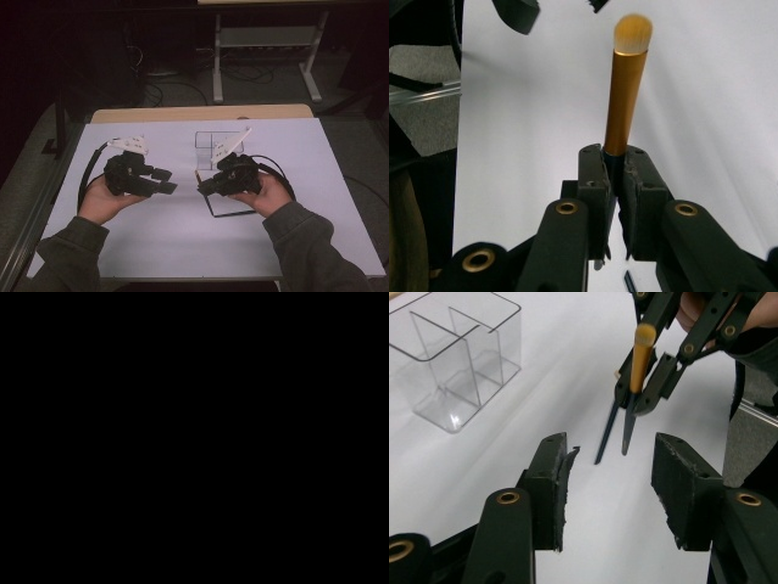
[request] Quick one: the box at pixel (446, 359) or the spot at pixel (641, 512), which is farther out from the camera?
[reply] Between the spot at pixel (641, 512) and the box at pixel (446, 359), the greater distance from the camera belongs to the spot at pixel (641, 512).
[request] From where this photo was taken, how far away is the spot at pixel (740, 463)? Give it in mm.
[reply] The distance between the lens and the spot at pixel (740, 463) is 1127 mm.
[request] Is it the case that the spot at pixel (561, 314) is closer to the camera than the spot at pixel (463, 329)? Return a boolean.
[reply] false
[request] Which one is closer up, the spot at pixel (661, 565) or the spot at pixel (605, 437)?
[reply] Of the spot at pixel (661, 565) and the spot at pixel (605, 437), the shallower in depth is the spot at pixel (661, 565).
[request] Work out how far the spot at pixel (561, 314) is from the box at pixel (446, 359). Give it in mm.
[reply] In the real scene, the spot at pixel (561, 314) and the box at pixel (446, 359) are separated by 256 mm, point to point.
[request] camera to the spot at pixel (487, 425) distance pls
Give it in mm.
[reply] The spot at pixel (487, 425) sits 297 mm from the camera.
